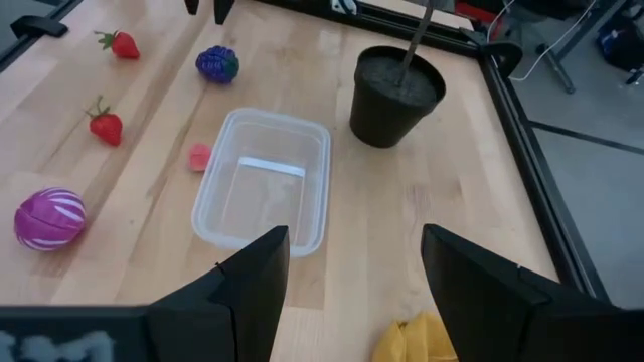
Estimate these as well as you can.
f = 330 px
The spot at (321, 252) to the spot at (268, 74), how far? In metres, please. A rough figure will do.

I get 0.30 m.

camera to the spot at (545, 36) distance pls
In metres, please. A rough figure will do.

Roughly 3.09 m from the viewpoint.

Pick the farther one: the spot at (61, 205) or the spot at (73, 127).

The spot at (73, 127) is more distant.

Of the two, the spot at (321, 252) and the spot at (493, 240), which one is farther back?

The farther one is the spot at (493, 240).

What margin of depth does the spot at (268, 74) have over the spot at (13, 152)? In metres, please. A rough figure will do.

by 0.17 m

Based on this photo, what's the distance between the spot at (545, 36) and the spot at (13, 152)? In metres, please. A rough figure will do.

About 3.94 m apart.

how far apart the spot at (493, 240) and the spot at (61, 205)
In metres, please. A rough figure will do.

Estimated: 0.47 m.

